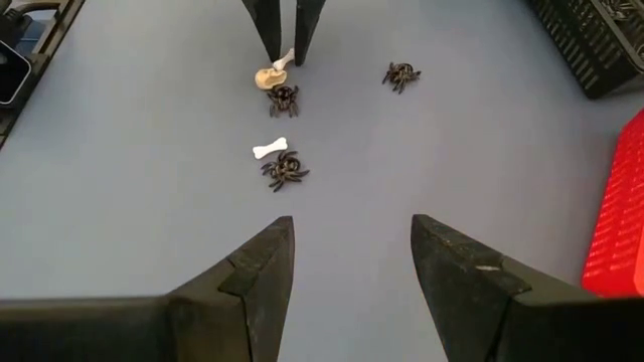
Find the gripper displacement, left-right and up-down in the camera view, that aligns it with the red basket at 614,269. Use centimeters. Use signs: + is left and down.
[-14.3, 4.9]
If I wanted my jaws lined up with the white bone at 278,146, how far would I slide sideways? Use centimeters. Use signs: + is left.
4.2
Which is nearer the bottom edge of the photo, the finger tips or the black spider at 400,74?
the finger tips
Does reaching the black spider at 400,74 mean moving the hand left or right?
right
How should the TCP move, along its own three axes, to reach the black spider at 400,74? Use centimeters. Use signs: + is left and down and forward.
[-5.3, -4.2, 17.9]
